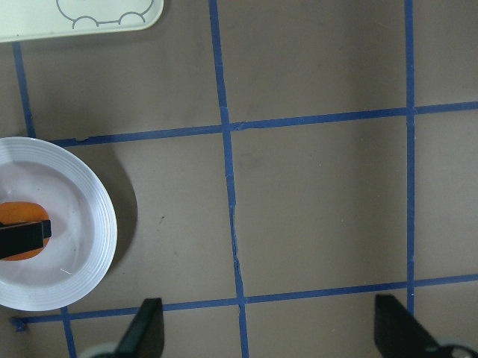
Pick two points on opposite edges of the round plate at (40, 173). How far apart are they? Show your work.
Physical size ≈ 20.8 cm
Opposite edges: (58, 147), (58, 307)
Apparent size = 307 − 147 = 160 px
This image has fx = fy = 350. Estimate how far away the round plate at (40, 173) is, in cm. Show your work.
Depth = focal length × physical size ÷ apparent size = 350 × 20.8 ÷ 160 = 45.5 cm
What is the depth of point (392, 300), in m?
0.14
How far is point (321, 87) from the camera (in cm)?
43.7
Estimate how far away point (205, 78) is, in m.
0.43
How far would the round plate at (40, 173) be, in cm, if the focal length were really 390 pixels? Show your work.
Depth = focal length × physical size ÷ apparent size = 390 × 20.8 ÷ 160 = 50.7 cm
